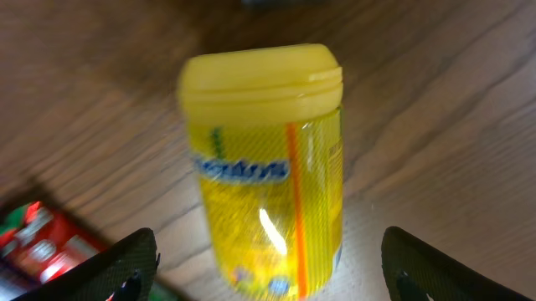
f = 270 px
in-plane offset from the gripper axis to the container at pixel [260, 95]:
0.1 cm left, 5.3 cm up
